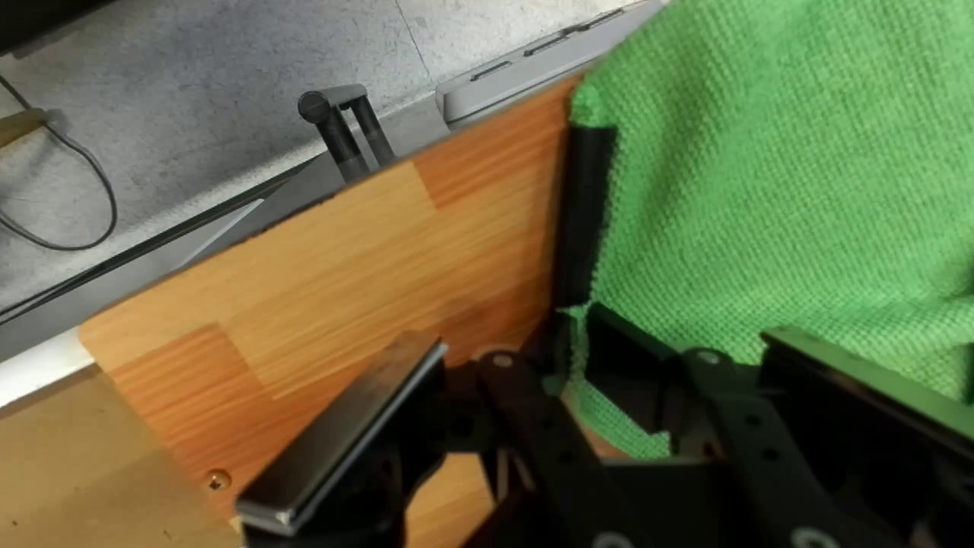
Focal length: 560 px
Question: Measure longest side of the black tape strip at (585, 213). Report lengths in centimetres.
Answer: I'd put the black tape strip at (585, 213) at 5.0cm.

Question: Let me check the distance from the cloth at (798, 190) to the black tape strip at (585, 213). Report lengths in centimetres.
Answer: 5.9cm

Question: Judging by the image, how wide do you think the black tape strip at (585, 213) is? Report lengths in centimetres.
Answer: I'd say 1.3cm.

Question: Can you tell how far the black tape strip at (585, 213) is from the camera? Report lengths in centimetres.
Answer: It's about 15.5cm away.

